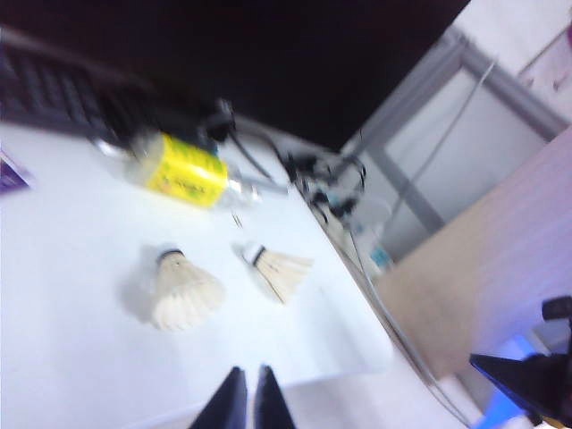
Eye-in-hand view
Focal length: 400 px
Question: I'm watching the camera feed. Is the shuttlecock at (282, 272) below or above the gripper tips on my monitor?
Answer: Above.

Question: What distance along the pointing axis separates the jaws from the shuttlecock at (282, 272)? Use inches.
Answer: Approximately 13.0in.

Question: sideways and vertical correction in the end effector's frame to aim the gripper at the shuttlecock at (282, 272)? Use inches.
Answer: 0.3in left; 8.5in down.

